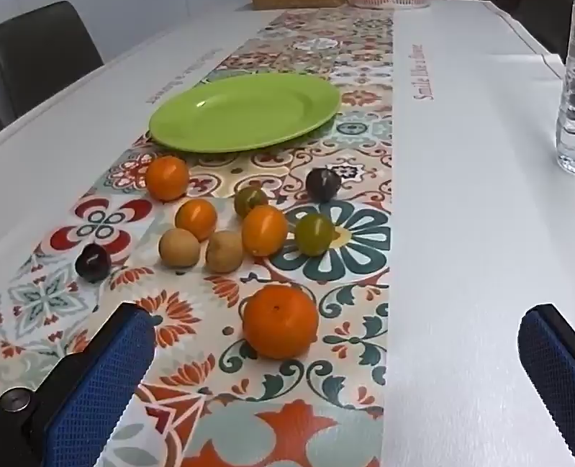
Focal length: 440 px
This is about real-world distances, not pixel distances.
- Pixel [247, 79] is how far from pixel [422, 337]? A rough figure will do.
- about 0.44 m
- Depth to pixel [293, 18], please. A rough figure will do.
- about 1.00 m
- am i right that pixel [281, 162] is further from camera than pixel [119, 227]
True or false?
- true
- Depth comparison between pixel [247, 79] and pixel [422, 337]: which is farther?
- pixel [247, 79]
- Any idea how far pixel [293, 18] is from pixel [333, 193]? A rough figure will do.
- about 0.81 m
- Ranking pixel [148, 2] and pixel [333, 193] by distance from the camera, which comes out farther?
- pixel [148, 2]
